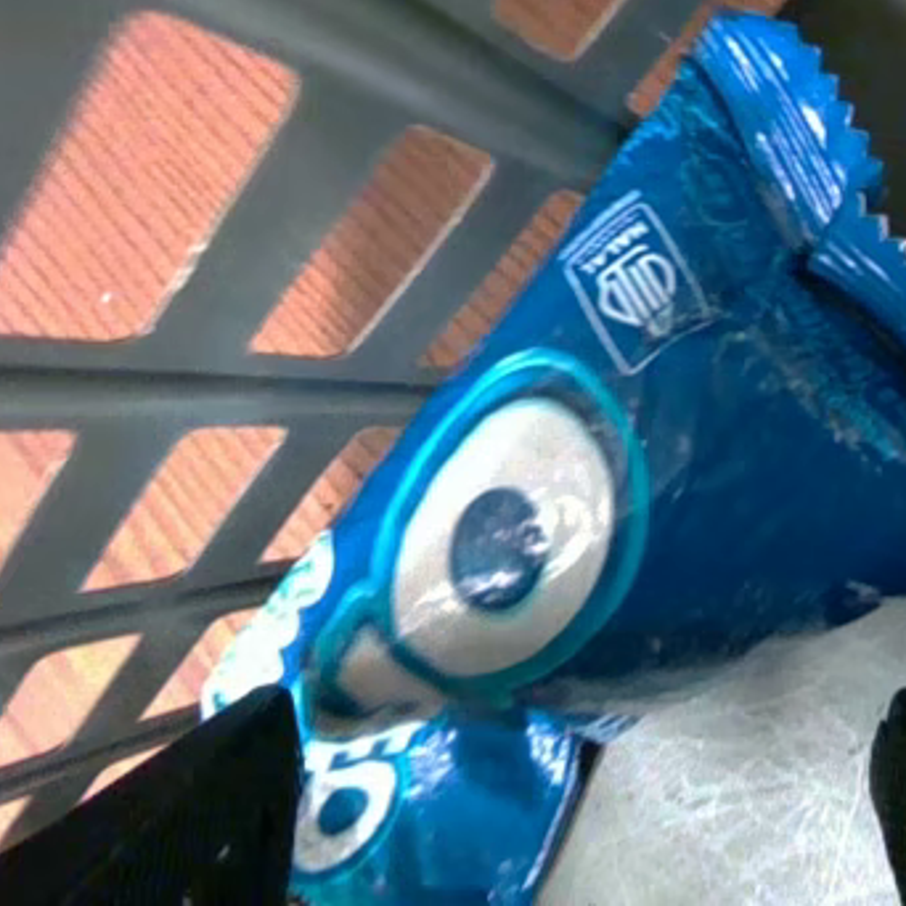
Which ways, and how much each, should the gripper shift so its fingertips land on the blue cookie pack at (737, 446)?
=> 1.4 centimetres to the right / 4.0 centimetres up / 0.8 centimetres back
